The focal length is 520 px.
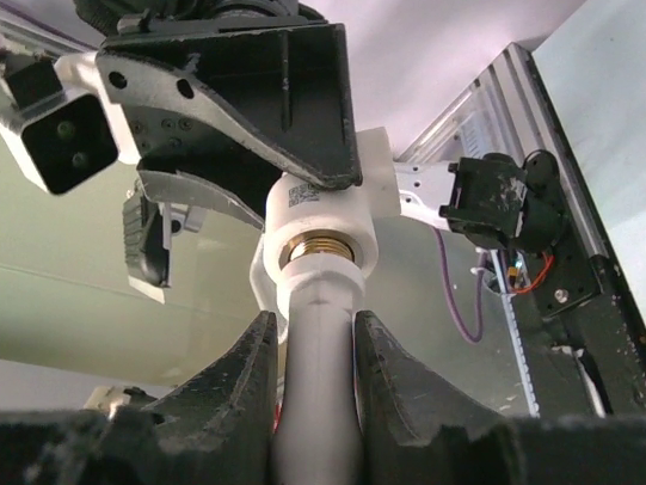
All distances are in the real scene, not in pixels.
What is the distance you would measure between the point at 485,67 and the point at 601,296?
1.392 ft

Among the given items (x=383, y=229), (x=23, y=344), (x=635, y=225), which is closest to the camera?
(x=635, y=225)

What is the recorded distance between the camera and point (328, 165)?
0.165 metres

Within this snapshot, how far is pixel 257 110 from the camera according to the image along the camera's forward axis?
190mm

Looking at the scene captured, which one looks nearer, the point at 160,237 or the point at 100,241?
the point at 160,237

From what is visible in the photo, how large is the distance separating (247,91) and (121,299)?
1611 mm

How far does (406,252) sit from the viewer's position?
0.836 m

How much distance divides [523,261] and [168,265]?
1.462 ft

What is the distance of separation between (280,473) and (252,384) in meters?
0.025

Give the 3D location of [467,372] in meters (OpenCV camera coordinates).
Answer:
(0.181, 0.163, 0.642)

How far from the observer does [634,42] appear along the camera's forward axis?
566mm

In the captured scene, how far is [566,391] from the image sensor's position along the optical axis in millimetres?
515

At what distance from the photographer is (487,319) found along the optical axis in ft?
2.091

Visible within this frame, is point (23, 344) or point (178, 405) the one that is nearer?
point (178, 405)

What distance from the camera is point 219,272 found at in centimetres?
168.5

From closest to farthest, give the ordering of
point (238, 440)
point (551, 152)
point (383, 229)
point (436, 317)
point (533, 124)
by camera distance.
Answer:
point (238, 440) < point (551, 152) < point (533, 124) < point (436, 317) < point (383, 229)

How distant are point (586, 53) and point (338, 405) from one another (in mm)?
655

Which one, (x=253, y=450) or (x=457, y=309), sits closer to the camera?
(x=253, y=450)

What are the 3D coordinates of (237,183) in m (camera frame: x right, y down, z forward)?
(-0.038, -0.026, 0.227)

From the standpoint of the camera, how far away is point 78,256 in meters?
1.475

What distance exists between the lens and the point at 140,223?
2.585ft

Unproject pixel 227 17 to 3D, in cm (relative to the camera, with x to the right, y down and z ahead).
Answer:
(-4.1, -9.6, 22.0)

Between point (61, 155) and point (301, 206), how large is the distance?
145mm
